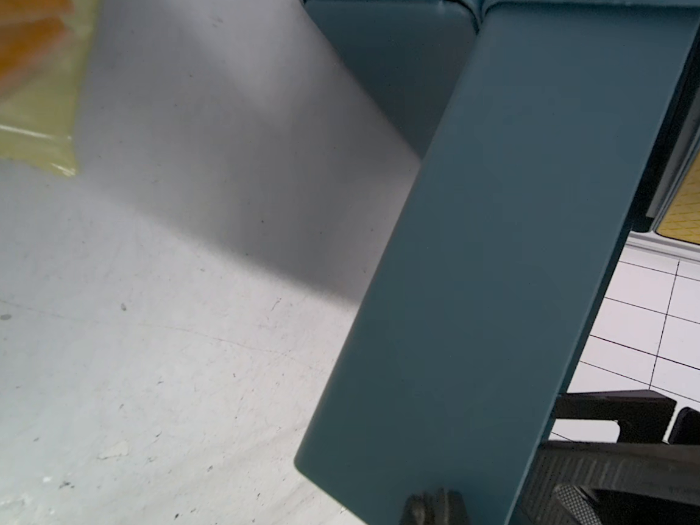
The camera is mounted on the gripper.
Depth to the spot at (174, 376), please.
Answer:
6.6 inches.
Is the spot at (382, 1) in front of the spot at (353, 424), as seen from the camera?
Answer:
No.
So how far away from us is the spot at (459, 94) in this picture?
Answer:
4.7 inches.
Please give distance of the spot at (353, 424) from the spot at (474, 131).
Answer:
3.4 inches.
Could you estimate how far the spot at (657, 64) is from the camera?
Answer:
3.7 inches.
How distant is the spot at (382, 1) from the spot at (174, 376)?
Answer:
5.8 inches.
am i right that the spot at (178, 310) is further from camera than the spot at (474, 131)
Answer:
Yes.
